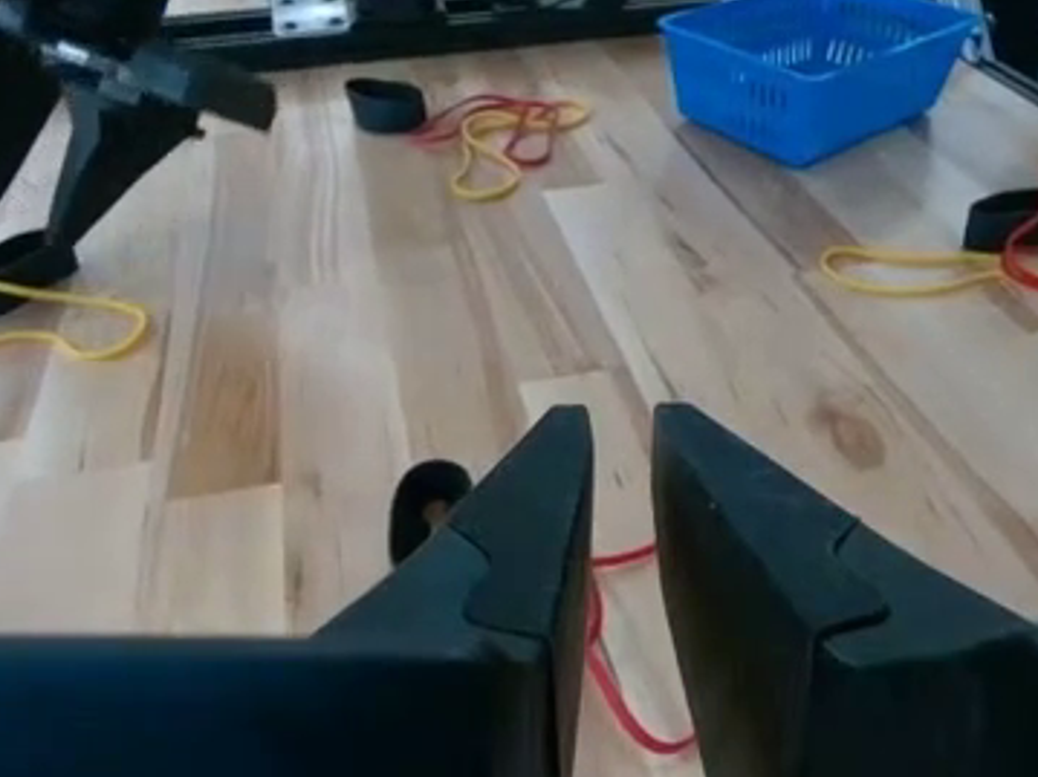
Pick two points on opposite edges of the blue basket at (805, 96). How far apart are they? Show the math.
Physical span ~ 16.5 cm
Edge pixels: (681, 104), (972, 27)
Span in the image = sqrt((972 - 681)**2 + (104 - 27)**2) = 301 px
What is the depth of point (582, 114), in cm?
55.8
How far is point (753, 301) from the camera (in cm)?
39.9
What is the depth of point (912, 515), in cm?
30.1
